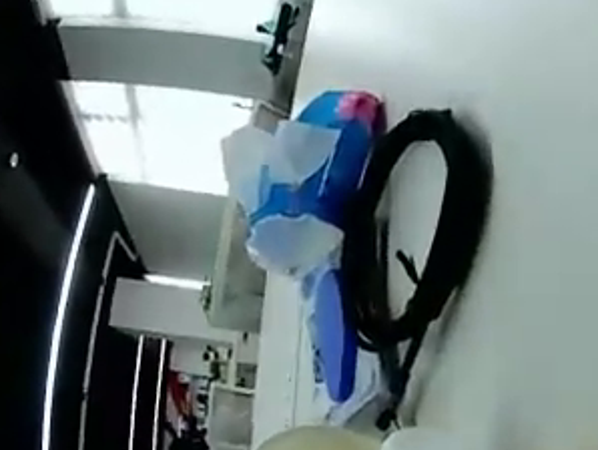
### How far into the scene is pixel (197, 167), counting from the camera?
approximately 3.95 metres

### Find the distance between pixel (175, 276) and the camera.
approximately 5.53 metres

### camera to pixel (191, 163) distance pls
approximately 3.90 metres

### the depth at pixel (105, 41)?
approximately 2.51 metres

